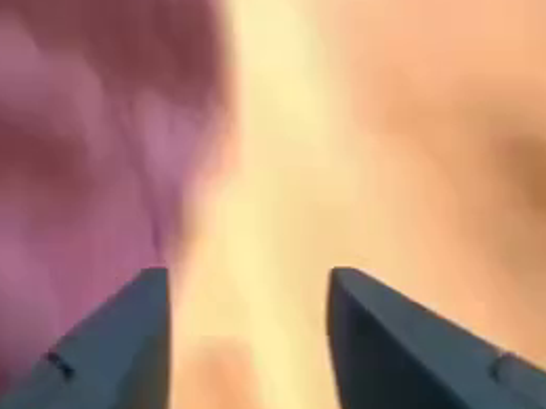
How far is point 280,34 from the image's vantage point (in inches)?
12.13

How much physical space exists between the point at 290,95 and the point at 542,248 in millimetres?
125

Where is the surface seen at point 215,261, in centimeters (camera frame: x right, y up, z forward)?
(-2.8, -2.7, 32.0)

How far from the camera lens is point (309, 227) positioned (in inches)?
11.26

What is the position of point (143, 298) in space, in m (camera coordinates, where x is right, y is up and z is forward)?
(-0.017, -0.013, 0.090)

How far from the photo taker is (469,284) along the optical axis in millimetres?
239

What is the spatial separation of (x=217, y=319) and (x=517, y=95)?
0.529ft

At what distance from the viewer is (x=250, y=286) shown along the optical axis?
30.4 centimetres

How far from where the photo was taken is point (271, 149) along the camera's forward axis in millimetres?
304

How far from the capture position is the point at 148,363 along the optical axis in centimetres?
7.7

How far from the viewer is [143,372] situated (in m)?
0.076

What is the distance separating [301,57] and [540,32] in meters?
0.101

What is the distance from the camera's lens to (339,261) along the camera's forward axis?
275 mm

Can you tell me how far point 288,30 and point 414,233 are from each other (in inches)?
4.38

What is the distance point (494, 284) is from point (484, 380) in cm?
17.0

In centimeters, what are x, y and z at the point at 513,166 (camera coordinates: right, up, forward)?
(7.8, 1.3, 23.3)

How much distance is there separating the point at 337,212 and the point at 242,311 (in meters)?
0.065

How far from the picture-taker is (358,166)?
274mm
